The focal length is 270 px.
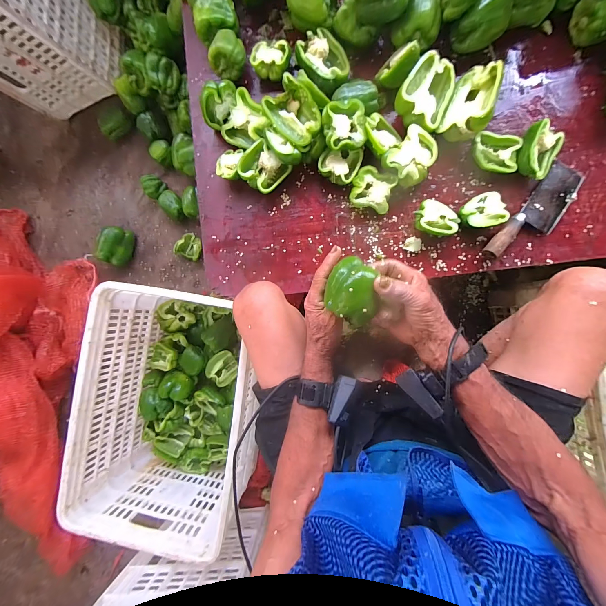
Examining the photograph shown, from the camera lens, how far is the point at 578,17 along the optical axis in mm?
493

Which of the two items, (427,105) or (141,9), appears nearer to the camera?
(427,105)

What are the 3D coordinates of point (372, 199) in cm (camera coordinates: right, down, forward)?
(13.0, -19.3, 51.3)

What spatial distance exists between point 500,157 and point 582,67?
233 millimetres

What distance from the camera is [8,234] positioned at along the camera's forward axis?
4.313ft

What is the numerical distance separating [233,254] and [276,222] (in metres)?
0.107

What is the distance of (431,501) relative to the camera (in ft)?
1.090

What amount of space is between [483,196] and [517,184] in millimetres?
90

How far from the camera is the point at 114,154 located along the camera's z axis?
1057 millimetres

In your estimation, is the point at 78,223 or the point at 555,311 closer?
the point at 555,311

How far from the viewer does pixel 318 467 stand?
0.396 meters

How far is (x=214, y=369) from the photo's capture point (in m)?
0.791

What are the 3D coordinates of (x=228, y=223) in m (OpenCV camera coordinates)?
(-0.151, -0.162, 0.557)

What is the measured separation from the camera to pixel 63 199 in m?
1.169

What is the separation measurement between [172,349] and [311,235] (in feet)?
1.786

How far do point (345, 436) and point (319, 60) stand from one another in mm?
675

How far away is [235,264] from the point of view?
55.6cm

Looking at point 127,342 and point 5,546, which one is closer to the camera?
point 127,342

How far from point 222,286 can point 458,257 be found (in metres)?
0.467

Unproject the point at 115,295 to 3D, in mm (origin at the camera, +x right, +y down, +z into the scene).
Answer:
(-446, -17, 654)

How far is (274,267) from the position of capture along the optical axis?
54.8 centimetres

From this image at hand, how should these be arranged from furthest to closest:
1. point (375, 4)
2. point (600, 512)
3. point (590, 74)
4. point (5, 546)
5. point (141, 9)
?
point (5, 546), point (141, 9), point (590, 74), point (375, 4), point (600, 512)

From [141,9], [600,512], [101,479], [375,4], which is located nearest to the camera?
[600,512]
